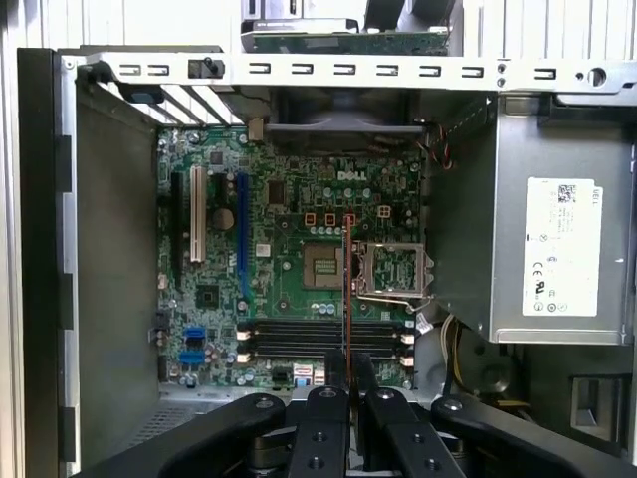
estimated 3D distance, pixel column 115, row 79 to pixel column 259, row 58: 79 millimetres
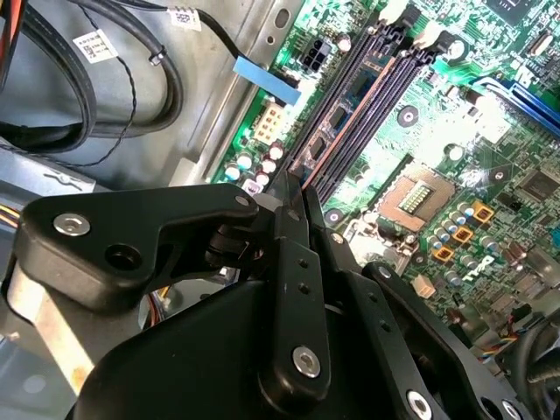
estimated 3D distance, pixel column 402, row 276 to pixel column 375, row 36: 165 millimetres
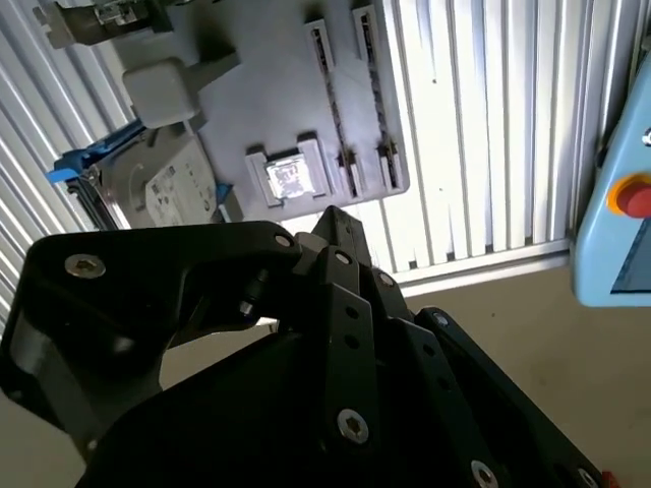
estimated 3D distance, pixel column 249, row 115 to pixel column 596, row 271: 349 millimetres
